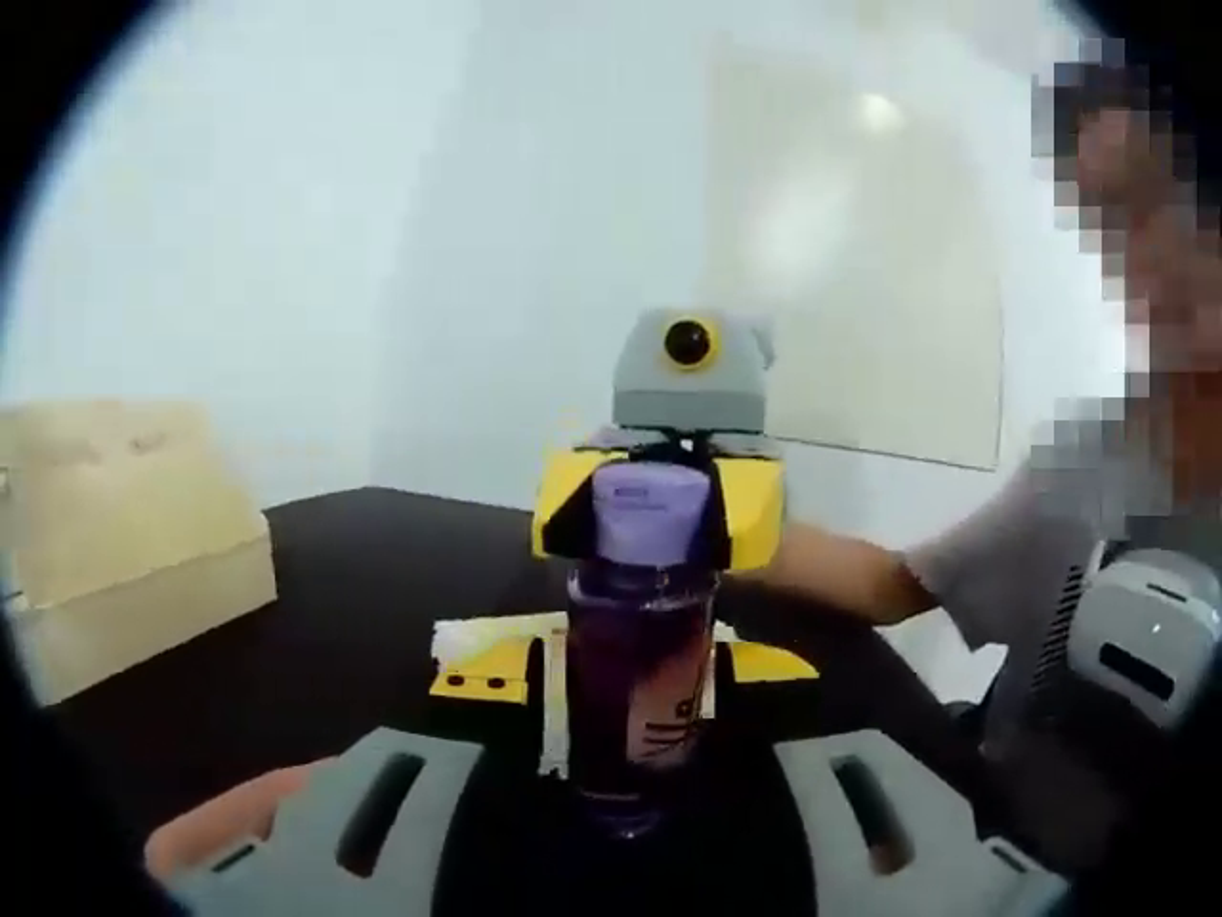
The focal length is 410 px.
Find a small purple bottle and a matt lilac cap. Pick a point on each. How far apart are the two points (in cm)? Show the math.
Small purple bottle: at (638, 600), depth ≈ 7.8 cm
Matt lilac cap: at (646, 501), depth ≈ 8.0 cm
Difference across the image ≈ 2.0 cm
Depth difference = 8.0 - 7.8 = 0.2 cm
Straight-line distance = √(difference across the image² + depth difference²) = √(2.0² + 0.2²) = 2.0 cm
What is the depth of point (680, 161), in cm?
50.5
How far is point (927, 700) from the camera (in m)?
0.172
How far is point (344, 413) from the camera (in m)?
0.530
